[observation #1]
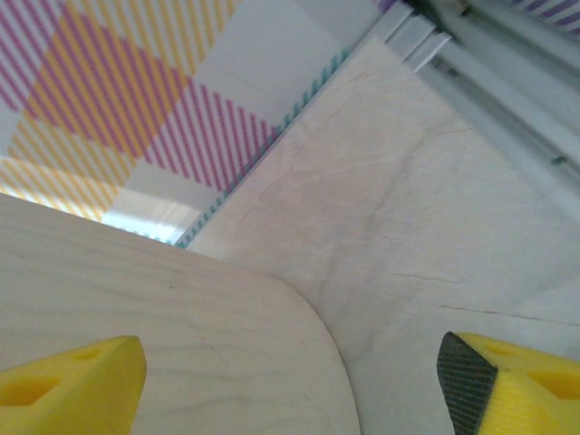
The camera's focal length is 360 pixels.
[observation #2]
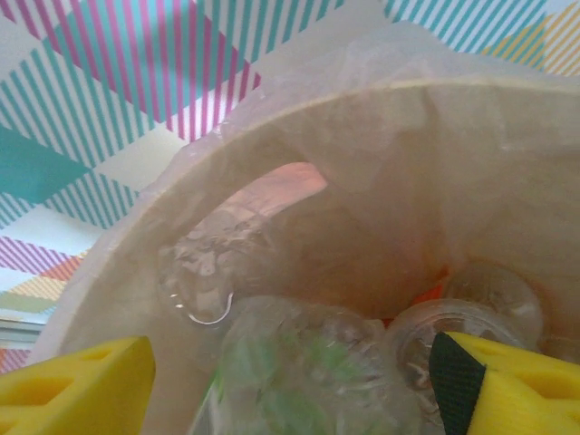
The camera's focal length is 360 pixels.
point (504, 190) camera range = 0.13 m
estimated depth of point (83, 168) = 0.31 m
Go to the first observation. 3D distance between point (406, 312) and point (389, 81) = 0.15 m
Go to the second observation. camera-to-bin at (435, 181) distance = 0.14 m
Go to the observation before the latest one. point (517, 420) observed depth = 0.06 m
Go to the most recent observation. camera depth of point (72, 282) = 0.16 m
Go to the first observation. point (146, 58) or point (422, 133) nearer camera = point (422, 133)
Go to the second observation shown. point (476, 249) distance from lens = 0.19 m
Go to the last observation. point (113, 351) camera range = 0.08 m
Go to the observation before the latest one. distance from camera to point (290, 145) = 0.29 m
